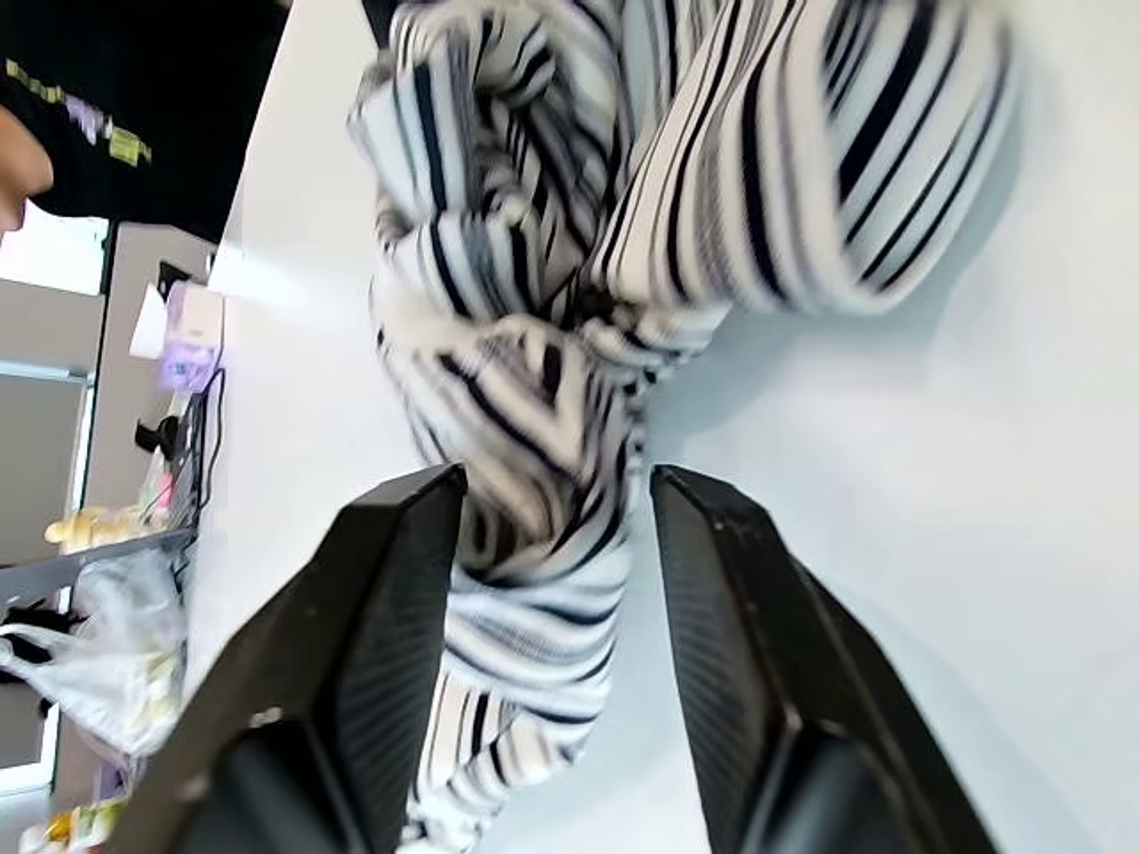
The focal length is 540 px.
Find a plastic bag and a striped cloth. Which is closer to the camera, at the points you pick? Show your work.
Plastic bag: pixel (113, 675), depth ≈ 67.9 cm
Striped cloth: pixel (607, 173), depth ≈ 13.8 cm
Comparison: 13.8 < 67.9
Closer: striped cloth
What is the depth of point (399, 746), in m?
0.07
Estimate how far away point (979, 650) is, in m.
0.09
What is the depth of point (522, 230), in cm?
11.9
